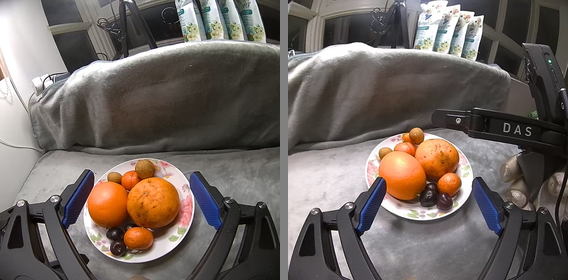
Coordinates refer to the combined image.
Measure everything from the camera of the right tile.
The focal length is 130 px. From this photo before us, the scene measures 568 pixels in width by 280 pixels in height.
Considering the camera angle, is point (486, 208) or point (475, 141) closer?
point (486, 208)

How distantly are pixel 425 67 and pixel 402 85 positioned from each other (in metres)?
0.06

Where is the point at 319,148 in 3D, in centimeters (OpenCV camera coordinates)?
(-25.4, 1.8, 23.4)

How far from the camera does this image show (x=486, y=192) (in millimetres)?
92

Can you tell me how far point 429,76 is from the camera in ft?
0.86

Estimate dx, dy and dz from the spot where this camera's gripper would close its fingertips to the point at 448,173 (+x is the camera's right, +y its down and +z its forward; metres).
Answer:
(0.031, 0.013, 0.071)

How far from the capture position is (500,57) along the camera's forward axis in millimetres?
1133

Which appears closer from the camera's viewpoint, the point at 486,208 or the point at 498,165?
the point at 486,208

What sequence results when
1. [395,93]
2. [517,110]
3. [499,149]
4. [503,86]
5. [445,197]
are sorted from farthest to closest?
[517,110]
[503,86]
[499,149]
[395,93]
[445,197]

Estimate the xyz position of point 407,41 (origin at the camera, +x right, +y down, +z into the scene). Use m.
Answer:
(-0.053, -0.249, 0.262)

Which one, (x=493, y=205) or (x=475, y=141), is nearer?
(x=493, y=205)

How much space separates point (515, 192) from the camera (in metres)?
0.11

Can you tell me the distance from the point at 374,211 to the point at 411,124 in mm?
258

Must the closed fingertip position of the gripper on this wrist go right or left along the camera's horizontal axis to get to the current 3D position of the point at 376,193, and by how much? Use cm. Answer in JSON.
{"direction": "left", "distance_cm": 4.4}

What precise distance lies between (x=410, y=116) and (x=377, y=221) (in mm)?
237

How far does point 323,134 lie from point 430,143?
0.818 ft

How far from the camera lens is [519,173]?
0.12 m

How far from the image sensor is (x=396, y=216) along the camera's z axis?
0.545 ft

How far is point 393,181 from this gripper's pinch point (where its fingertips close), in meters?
0.06

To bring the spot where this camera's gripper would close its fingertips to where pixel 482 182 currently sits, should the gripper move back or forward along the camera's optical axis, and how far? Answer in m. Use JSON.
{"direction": "back", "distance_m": 0.023}

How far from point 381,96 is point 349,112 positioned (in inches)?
2.90

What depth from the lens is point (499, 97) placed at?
1.245 ft

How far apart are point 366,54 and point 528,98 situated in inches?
26.38

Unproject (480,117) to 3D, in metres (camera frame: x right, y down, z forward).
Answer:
(0.033, -0.014, 0.077)

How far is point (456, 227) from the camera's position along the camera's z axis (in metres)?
0.16

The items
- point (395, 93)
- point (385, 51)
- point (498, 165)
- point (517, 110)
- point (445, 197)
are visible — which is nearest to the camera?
point (445, 197)

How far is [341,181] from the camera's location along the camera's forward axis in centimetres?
18.9
